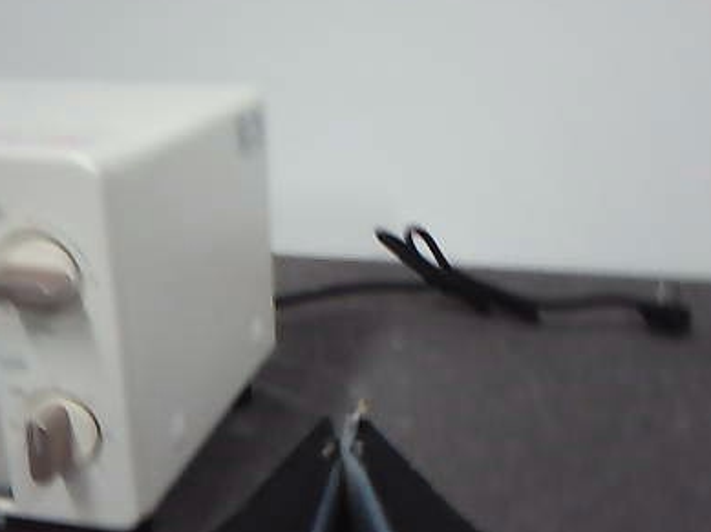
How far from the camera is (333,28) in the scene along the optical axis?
0.753m

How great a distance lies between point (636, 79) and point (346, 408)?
0.396 metres

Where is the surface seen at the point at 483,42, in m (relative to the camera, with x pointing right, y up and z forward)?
(0.113, 0.197, 0.732)

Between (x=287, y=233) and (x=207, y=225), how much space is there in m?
0.410

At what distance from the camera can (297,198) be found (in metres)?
0.821

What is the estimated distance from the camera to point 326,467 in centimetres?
10.9

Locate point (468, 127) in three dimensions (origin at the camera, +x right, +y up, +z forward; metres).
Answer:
(0.104, 0.128, 0.761)

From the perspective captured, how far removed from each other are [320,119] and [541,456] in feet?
1.364

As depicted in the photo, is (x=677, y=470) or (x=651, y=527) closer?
(x=651, y=527)

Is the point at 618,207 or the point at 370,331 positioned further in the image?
the point at 618,207

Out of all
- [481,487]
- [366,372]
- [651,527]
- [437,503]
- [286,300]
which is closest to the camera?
[437,503]

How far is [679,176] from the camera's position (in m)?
0.740

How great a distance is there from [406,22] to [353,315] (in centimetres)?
26.7

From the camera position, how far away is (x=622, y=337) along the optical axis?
0.644 meters

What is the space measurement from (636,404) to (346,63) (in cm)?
40.2

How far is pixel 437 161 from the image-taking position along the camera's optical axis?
779mm

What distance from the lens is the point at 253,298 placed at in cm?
51.0

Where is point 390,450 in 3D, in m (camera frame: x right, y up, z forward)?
(0.005, -0.026, 0.114)

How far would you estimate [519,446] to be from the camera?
1.640ft

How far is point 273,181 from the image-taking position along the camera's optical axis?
81.9 centimetres

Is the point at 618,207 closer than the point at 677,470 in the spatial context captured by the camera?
No

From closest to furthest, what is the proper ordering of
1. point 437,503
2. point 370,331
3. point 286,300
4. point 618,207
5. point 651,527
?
1. point 437,503
2. point 651,527
3. point 370,331
4. point 286,300
5. point 618,207

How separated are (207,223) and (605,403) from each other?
11.58 inches
